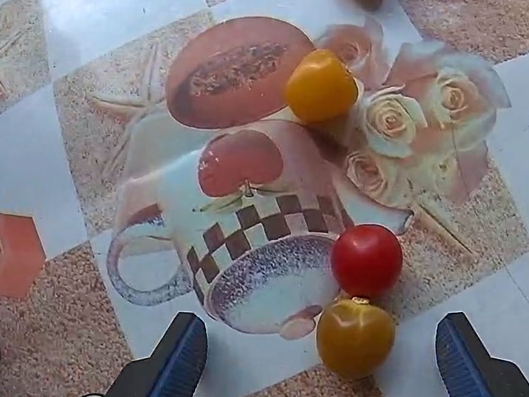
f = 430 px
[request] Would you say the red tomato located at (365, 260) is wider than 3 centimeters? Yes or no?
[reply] No
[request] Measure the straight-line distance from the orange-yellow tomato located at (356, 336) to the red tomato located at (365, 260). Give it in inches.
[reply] 0.8 inches
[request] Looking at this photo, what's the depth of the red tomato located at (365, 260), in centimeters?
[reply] 11.2 centimeters
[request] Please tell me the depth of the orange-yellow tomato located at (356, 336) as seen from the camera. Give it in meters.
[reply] 0.107 meters
